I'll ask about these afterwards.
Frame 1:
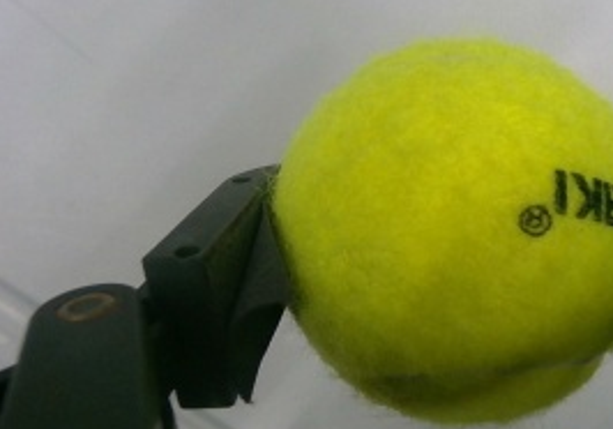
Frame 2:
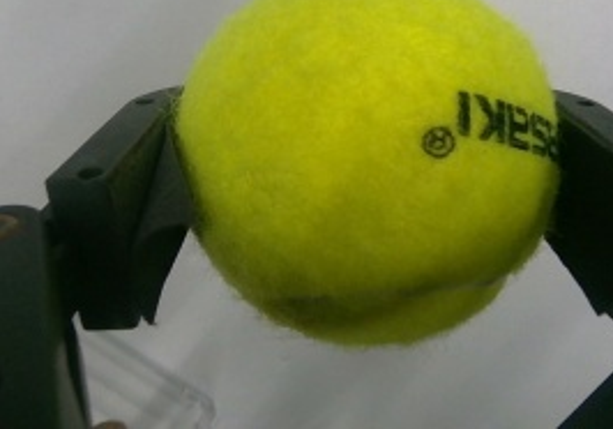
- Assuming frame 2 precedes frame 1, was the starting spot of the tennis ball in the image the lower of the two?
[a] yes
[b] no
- b
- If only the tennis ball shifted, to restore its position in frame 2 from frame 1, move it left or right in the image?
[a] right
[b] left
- b
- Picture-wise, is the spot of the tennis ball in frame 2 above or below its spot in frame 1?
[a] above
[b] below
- a
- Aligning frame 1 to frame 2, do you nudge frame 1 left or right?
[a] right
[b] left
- b
